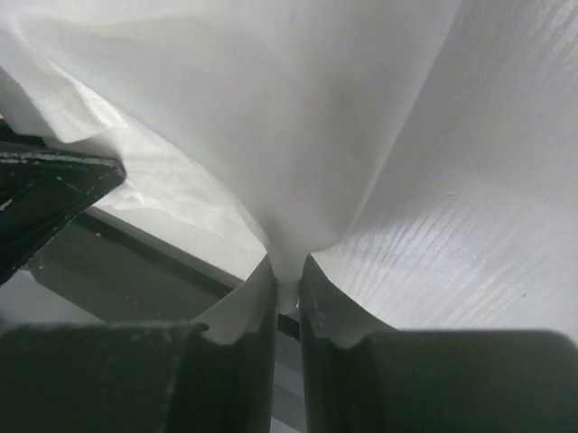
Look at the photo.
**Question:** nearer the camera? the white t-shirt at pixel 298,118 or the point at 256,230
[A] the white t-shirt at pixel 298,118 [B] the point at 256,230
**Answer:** [A]

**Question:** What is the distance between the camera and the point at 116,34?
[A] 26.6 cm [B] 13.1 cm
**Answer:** [B]

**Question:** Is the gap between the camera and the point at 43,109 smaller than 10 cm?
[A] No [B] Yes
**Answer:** [A]

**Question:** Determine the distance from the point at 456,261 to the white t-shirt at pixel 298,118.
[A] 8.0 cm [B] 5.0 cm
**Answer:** [A]

